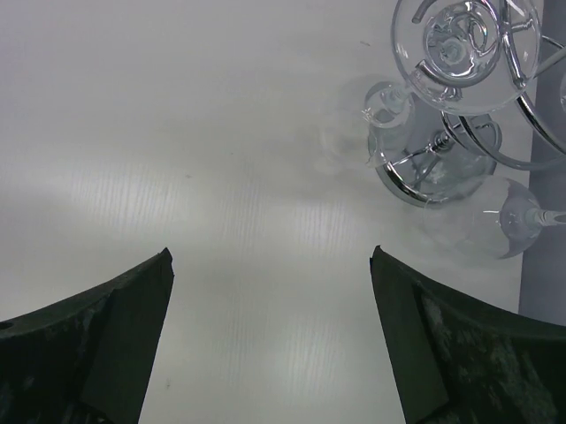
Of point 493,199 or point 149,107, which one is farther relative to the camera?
point 149,107

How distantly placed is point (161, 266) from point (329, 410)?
0.33m

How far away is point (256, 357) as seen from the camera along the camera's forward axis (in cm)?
38.6

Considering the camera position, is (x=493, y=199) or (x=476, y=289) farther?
(x=476, y=289)

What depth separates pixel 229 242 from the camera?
0.40m

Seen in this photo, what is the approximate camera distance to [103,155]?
0.40m

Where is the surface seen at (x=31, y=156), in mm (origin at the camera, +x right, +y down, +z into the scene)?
(-291, -65, 393)

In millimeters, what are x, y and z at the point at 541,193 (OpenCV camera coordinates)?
(309, -25, 414)

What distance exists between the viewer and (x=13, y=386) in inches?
2.46

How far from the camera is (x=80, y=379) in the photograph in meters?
0.08

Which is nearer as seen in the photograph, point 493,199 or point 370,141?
point 493,199

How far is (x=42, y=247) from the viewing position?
385mm

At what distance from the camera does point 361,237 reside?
403 millimetres

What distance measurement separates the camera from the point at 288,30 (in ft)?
1.38

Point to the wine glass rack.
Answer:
(433, 168)

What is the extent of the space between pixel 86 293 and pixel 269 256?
11.78 inches

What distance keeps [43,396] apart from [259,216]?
332 millimetres

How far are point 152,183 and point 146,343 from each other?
30.6 cm
